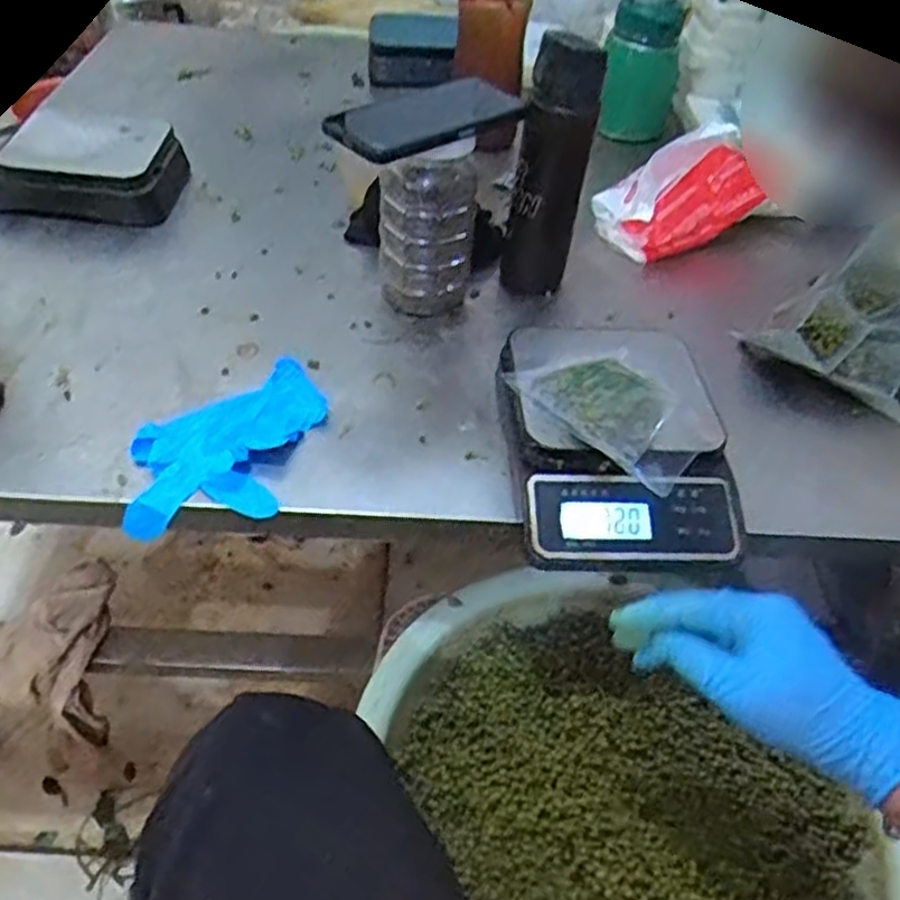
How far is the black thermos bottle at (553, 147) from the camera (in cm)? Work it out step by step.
Opposite edges: (575, 35), (528, 296)
Physical span ≈ 23.7 cm
Apparent span = √((575 − 528)² + (296 − 35)²) = 265 px
Focal length ≈ 820 px
Distance = focal length × physical span / apparent span = 820 × 23.7 / 265 = 73.3 cm
